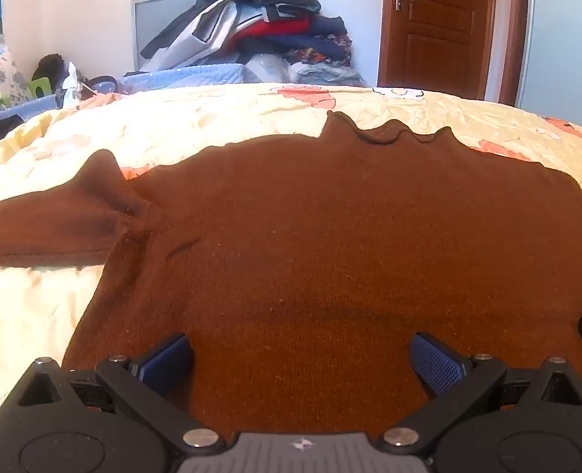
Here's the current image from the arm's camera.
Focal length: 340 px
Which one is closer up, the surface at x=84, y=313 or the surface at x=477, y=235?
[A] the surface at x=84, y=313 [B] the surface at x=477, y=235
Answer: [A] the surface at x=84, y=313
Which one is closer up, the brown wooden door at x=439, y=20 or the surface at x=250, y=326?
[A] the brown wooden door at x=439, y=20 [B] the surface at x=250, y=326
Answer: [B] the surface at x=250, y=326
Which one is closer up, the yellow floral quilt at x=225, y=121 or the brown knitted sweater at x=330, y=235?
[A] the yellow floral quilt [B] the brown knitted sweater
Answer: [B] the brown knitted sweater
